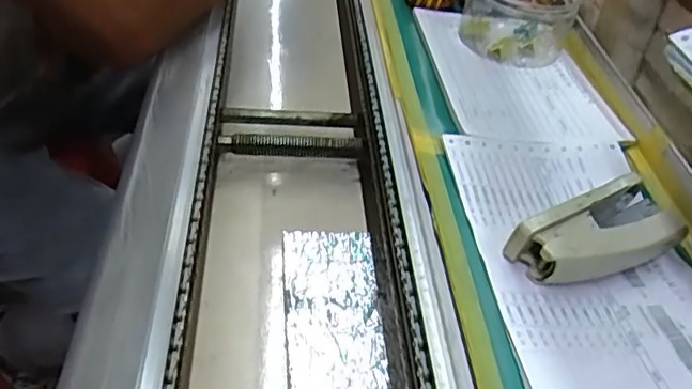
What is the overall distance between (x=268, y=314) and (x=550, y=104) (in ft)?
0.924

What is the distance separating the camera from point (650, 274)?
1.280 ft

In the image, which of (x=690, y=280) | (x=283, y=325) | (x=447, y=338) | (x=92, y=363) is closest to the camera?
(x=92, y=363)

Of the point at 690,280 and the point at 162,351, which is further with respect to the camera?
the point at 690,280

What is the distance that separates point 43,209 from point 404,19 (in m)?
0.403

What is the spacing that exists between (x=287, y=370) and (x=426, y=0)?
0.373 m

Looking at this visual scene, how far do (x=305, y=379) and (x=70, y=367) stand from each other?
172 millimetres

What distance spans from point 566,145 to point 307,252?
216 millimetres

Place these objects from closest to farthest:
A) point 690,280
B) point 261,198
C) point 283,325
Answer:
point 690,280 → point 283,325 → point 261,198

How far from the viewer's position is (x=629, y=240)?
0.378 m

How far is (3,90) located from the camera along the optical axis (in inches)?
26.15

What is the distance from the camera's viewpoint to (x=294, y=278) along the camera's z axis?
48.9cm

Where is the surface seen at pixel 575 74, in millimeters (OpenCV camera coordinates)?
(203, -106, 558)

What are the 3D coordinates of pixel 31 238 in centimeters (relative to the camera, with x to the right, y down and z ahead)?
(-30.7, 4.3, 61.4)

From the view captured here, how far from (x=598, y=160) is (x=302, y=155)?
0.257 metres

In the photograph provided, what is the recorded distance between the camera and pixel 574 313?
1.178 ft

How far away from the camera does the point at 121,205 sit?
1.258 ft

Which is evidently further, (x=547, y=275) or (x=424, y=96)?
(x=424, y=96)

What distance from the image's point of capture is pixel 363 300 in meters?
0.483

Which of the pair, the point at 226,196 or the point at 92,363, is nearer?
the point at 92,363

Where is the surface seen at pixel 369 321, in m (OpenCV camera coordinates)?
(0.017, 0.094, 0.468)

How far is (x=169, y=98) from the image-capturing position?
17.90 inches

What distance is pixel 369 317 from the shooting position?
0.471 m
